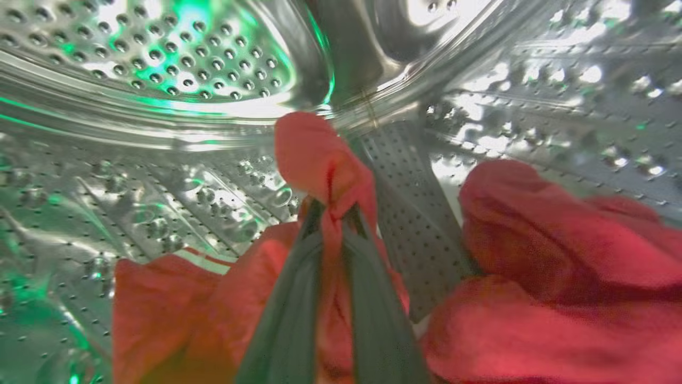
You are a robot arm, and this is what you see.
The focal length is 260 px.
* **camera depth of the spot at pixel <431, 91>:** 10.8 inches.
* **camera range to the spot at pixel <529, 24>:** 8.8 inches.
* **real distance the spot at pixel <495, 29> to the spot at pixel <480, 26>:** 0.5 inches.
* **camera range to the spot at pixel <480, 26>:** 9.3 inches.
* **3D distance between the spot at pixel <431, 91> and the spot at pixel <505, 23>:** 3.3 inches.
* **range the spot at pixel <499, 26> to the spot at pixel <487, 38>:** 0.5 inches.
